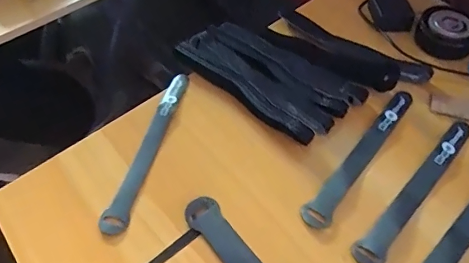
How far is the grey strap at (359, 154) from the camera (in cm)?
44.0
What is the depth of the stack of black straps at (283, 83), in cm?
48.8
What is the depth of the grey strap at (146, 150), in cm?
43.7
